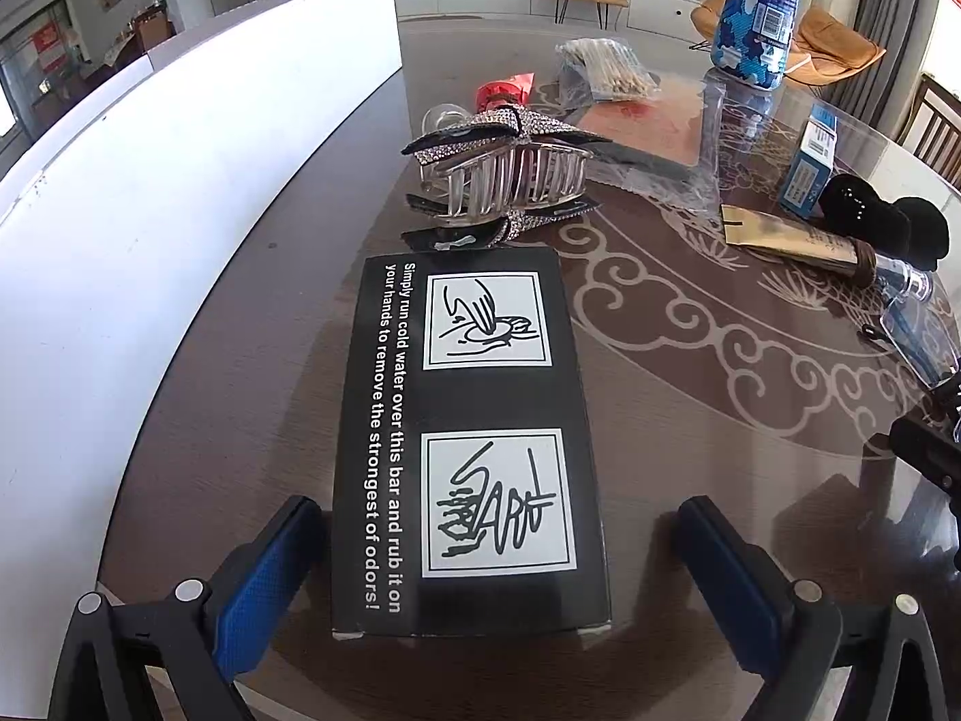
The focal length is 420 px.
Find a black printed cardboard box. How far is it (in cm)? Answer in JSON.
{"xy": [470, 447], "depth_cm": 9.6}
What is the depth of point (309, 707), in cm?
8.4
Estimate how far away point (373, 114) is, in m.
0.241
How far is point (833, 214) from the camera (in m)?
0.173
